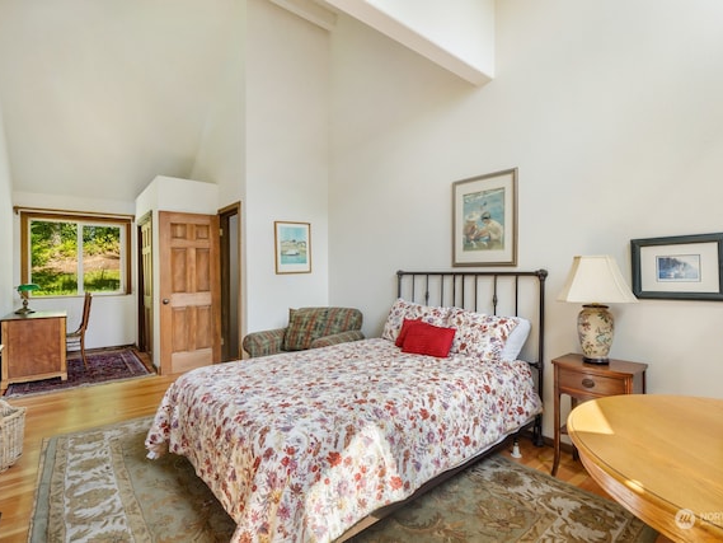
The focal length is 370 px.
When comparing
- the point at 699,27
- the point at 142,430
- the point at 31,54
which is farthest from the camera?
the point at 31,54

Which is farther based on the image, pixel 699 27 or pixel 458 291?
pixel 458 291

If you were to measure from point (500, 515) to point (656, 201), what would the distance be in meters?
1.94

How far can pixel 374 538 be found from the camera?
1.70 meters

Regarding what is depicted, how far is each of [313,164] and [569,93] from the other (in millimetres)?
2882

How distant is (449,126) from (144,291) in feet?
16.4

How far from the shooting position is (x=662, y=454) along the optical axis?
0.90 metres

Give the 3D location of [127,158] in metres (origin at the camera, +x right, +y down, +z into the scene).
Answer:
(-3.28, -1.59, 5.29)

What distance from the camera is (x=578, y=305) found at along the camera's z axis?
248 centimetres

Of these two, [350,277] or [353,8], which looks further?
[350,277]

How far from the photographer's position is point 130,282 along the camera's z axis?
6.20m

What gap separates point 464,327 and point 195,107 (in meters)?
4.56

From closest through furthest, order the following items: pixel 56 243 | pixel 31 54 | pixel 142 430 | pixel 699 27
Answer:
1. pixel 699 27
2. pixel 142 430
3. pixel 31 54
4. pixel 56 243

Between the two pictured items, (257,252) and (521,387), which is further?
(257,252)

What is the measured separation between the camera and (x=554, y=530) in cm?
172

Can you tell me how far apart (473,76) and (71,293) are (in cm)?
634

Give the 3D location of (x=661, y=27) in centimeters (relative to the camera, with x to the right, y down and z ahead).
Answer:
(172, -140, 210)

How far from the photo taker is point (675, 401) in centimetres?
126

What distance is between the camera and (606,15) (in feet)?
7.58

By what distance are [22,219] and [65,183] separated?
0.80m

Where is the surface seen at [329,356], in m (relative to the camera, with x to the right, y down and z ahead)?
(-0.23, 0.62, 2.70)

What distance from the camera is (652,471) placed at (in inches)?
32.6

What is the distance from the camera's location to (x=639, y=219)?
2.18m
